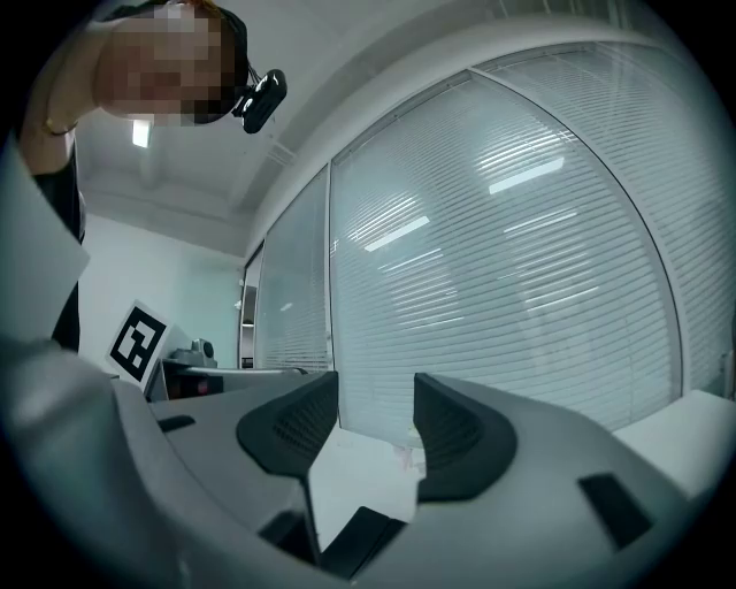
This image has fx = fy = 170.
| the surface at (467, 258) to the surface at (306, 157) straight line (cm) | 176.8 |
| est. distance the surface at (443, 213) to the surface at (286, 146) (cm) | 219.5 |
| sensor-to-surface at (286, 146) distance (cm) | 160.5 |
